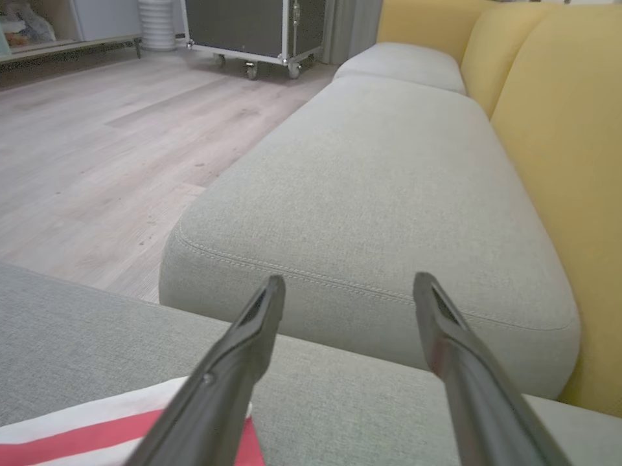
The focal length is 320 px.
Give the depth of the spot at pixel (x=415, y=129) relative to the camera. Close to 71.0 centimetres.
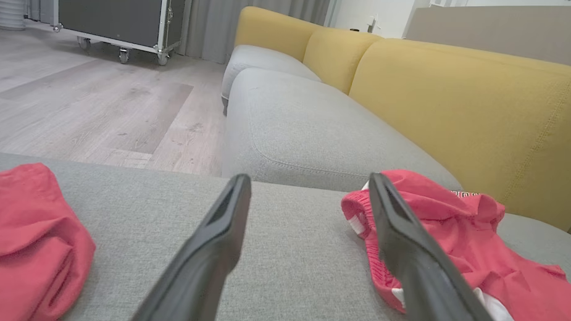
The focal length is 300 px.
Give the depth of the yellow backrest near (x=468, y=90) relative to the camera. Close to 82.2 centimetres.
